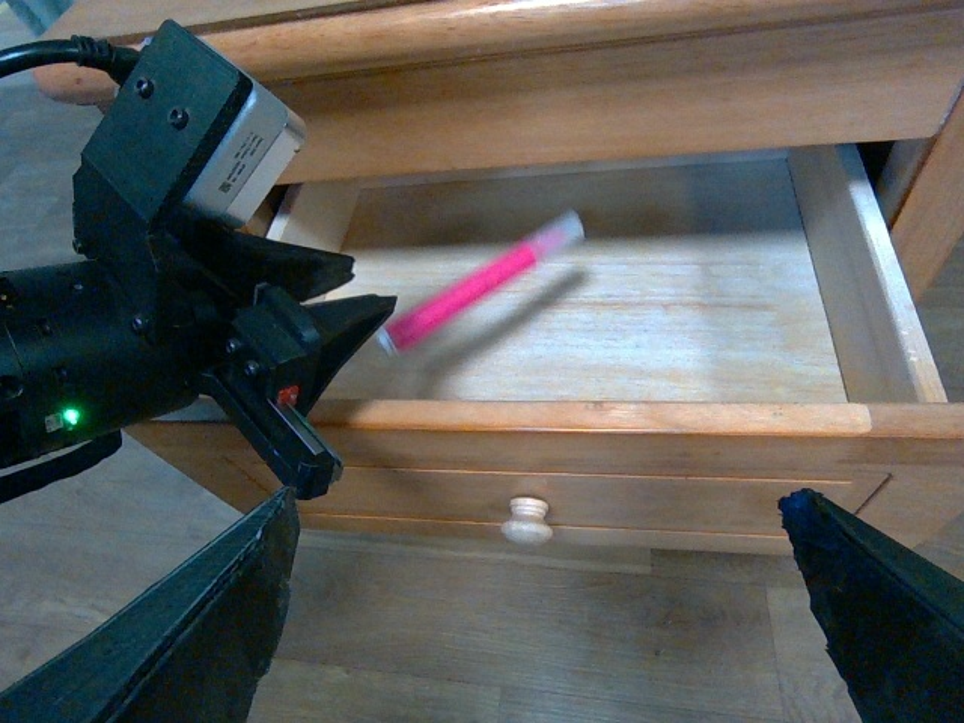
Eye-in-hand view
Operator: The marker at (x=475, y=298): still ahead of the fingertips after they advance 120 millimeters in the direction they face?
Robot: yes
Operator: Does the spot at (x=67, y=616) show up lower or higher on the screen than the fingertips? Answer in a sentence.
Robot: In the picture, the spot at (x=67, y=616) appears lower than the fingertips.
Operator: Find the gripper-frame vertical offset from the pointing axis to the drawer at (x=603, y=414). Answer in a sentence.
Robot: The up/down offset of the drawer at (x=603, y=414) from the tool axis, in the end effector's frame, is 60 millimeters down.
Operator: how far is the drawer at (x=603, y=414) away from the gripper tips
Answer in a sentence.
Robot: That's about 134 millimeters.
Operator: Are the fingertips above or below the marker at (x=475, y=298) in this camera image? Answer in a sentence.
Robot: The fingertips appear below the marker at (x=475, y=298) in the camera image.
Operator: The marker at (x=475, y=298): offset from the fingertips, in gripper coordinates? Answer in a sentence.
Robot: Move 13 millimeters left, 69 millimeters down and 244 millimeters forward.
